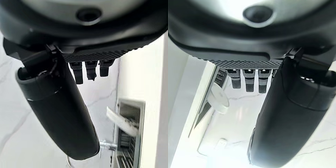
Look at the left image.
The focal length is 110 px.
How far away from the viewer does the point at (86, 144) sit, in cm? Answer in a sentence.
The point at (86, 144) lies at roughly 8.2 centimetres from the camera.
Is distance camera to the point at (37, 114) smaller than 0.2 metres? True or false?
True.
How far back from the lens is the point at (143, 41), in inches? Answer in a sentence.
Looking through the camera, the point at (143, 41) is about 2.6 inches away.
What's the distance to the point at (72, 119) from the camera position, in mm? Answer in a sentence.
The camera is separated from the point at (72, 119) by 71 millimetres.
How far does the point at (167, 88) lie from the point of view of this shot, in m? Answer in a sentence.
The point at (167, 88) has a depth from the camera of 0.239 metres.
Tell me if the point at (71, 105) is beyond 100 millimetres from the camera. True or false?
False.
